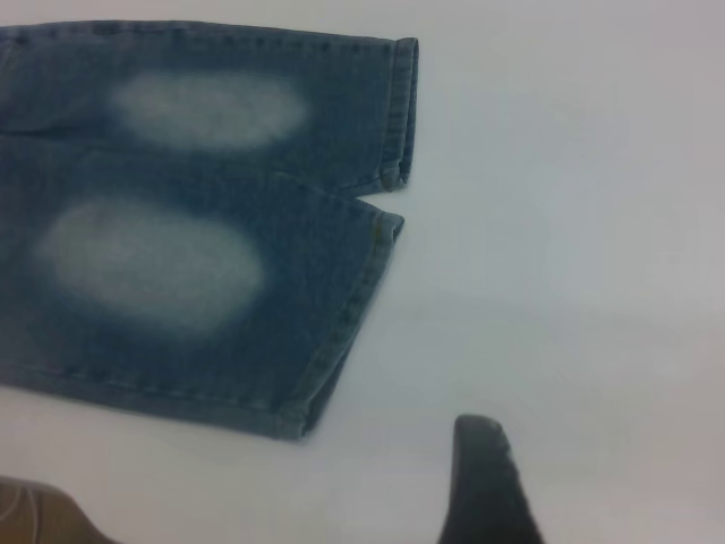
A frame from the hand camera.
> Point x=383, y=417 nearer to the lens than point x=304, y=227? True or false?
true
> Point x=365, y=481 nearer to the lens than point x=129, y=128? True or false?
true
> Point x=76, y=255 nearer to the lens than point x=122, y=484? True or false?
false
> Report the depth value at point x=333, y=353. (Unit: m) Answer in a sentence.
The depth of point x=333, y=353 is 0.457m.
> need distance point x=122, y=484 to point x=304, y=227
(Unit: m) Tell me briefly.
Straight-line distance, point x=122, y=484 to point x=304, y=227: 0.214m.
